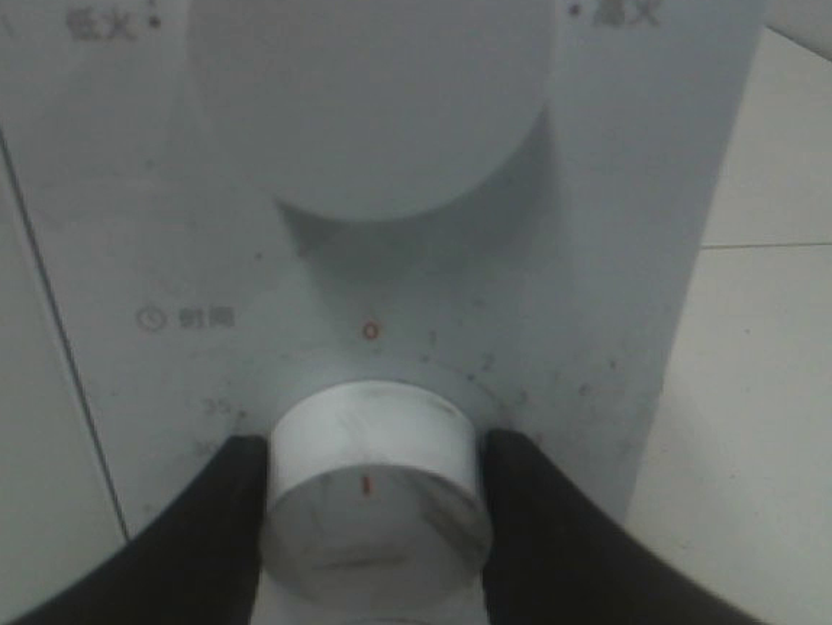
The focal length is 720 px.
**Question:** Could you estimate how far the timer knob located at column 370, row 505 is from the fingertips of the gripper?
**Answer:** 1.4cm.

